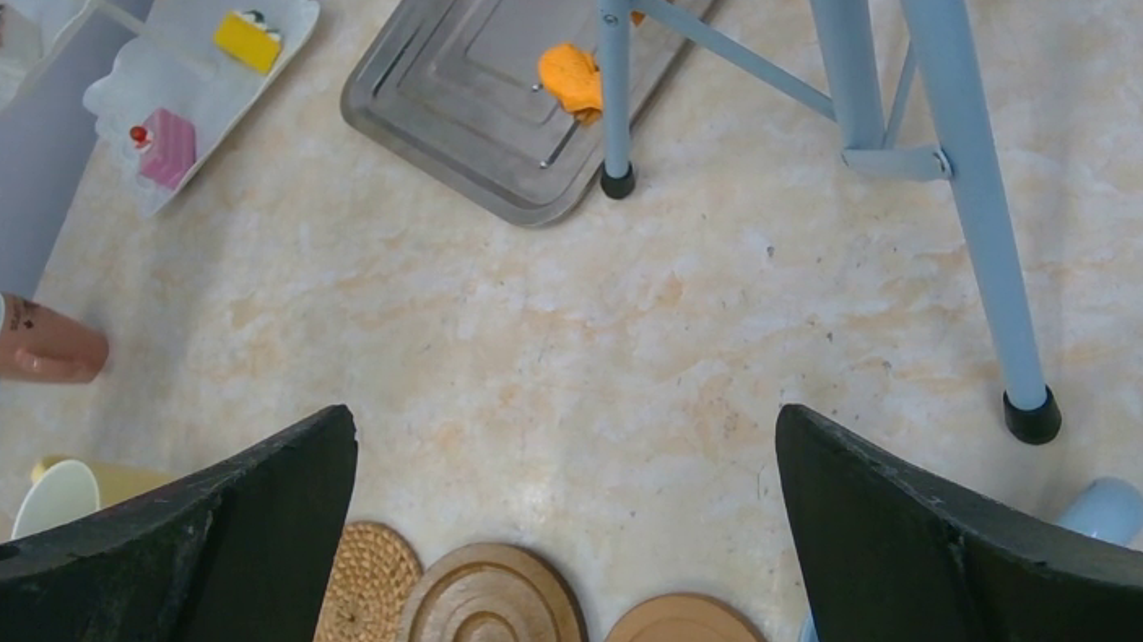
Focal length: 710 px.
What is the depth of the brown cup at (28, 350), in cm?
56.2
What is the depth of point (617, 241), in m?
0.41
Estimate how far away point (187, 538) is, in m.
0.08
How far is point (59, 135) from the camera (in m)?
0.75
